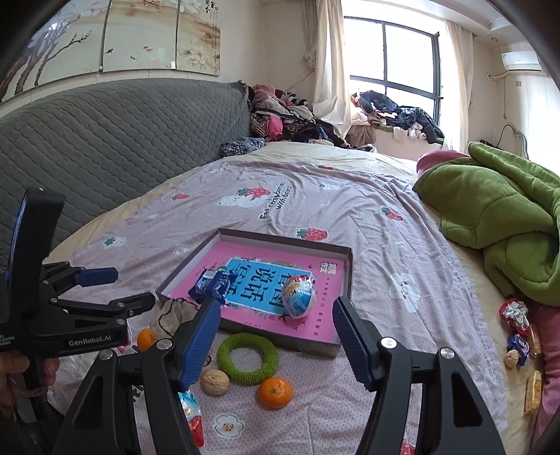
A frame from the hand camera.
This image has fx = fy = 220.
the toy egg near [298, 293] vs the grey quilted headboard closest = The toy egg.
the toy egg near [298, 293] width, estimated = 4.8 cm.
Euclidean the grey quilted headboard near [144, 149]–the toy egg near [298, 293] = 96.4 cm.
